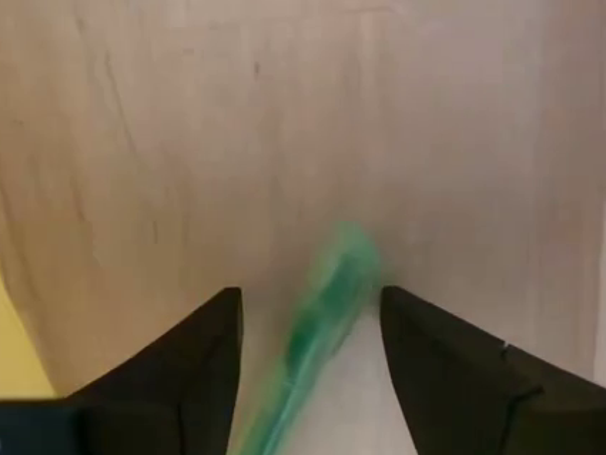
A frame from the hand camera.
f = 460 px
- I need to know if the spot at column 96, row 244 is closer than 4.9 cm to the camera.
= No.
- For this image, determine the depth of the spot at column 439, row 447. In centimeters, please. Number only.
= 8
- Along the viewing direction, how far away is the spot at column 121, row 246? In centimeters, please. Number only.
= 11
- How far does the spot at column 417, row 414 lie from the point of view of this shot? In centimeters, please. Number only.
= 9
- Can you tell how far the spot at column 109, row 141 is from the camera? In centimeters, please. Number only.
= 10
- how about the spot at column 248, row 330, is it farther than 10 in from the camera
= No.
